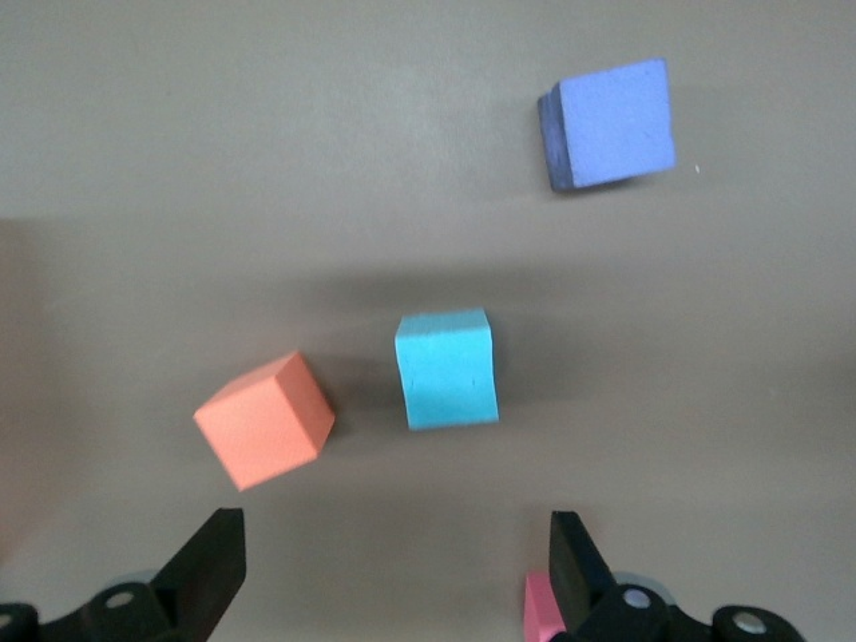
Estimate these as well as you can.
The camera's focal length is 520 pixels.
If objects in the photo were listed from top to bottom, which of the resting block at pixel x=605, y=119 or the carried block at pixel x=542, y=618 would come later?
A) the carried block
B) the resting block
=> A
The arm sets a ruler down so it separates the blue block at pixel x=444, y=351 from the resting block at pixel x=605, y=119. Which side of the ruler is the resting block at pixel x=605, y=119 on in the image, right or left?
A) left
B) right
=> B
To approach the blue block at pixel x=444, y=351 from the side facing the resting block at pixel x=605, y=119, do I come in from the right or left, in the camera view?
A) right
B) left
=> A
